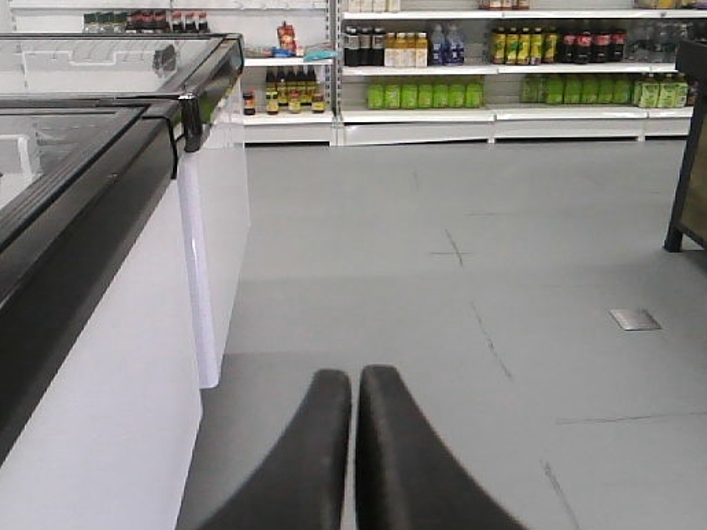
What distance separates the white chest freezer seen at (100,354) from the spot at (260,286)? Measure in cm. Roughly is fine. Tell me briefly. -> Roughly 166 centimetres in a straight line.
How far back from the lens is the white chest freezer seen at (100,354)? Measure in cm. Roughly is fine. Tell me briefly. -> It's roughly 60 centimetres from the lens.
The spot at (260,286) — depth? Measure in cm. Roughly is fine. Tell me briefly. -> I'd estimate 226 centimetres.
Which of these is closer to the viewer: the spot at (358,111) or the spot at (471,212)? Tell me briefly. -> That would be the spot at (471,212).
camera to the spot at (560,424) distance pls
Measure in cm. Roughly is fine. Tell me briefly. -> Maybe 160 centimetres.
Could you estimate how far the spot at (372,330) is from the camera? Measure in cm. Roughly is fine. Tell me briefly. -> I'd say 199 centimetres.
